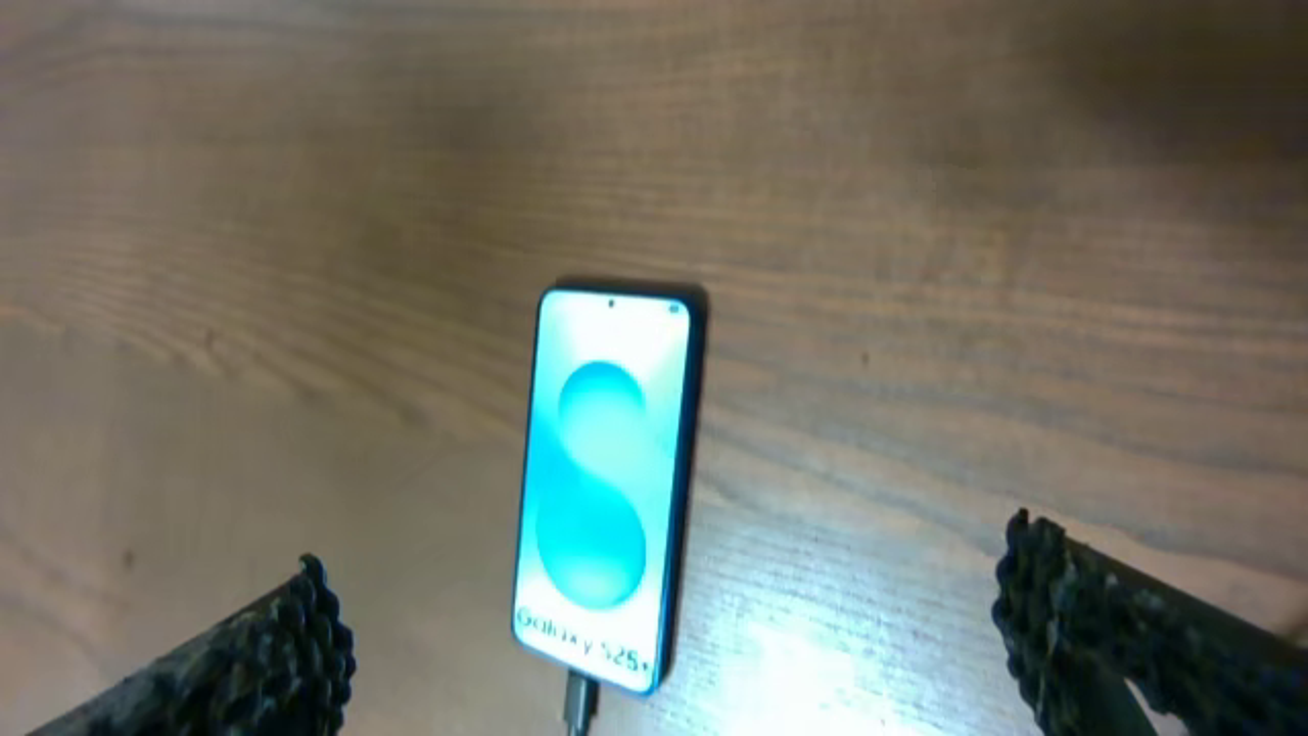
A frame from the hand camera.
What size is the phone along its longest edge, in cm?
16.1 cm
